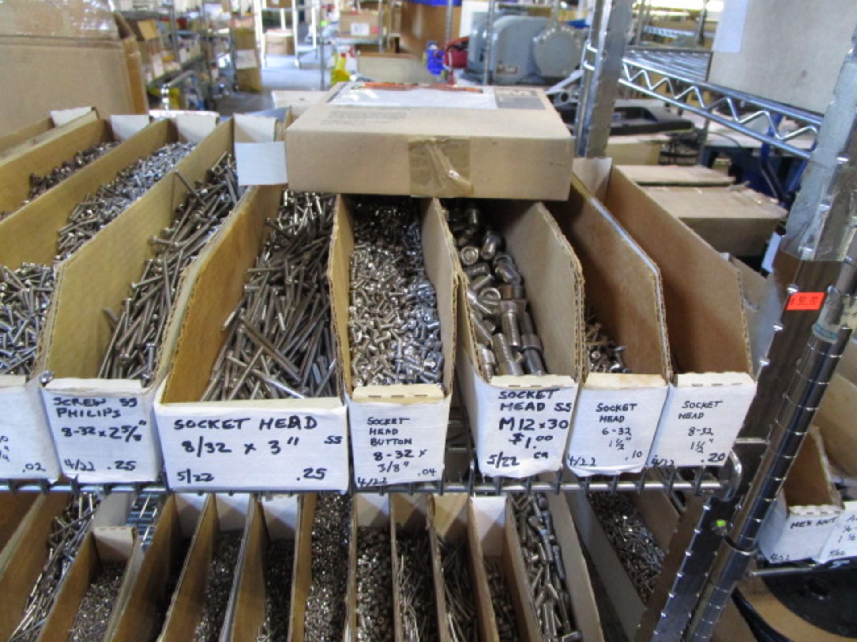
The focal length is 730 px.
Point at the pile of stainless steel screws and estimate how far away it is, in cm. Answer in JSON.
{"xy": [167, 276], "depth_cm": 72.8}
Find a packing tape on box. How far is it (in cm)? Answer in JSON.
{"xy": [439, 166], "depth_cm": 66.6}
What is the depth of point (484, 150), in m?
0.66
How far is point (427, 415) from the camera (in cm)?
49.9
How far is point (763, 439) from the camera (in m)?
0.56
